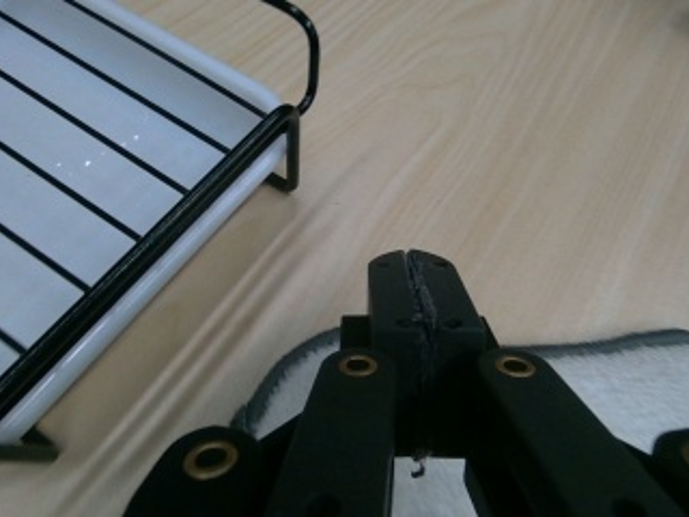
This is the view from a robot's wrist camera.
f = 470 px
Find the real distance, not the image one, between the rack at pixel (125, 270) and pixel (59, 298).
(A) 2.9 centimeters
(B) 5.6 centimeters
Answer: (B)
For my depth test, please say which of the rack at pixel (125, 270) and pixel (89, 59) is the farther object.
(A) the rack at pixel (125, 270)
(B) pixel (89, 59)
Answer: (B)
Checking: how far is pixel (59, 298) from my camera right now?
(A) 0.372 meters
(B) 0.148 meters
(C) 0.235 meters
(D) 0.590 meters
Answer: (B)
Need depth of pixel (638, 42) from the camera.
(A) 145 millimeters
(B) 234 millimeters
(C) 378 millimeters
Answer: (B)
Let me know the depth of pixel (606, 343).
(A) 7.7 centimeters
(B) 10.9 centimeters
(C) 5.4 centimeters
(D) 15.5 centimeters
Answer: (D)
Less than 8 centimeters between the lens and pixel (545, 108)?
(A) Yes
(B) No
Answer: (B)
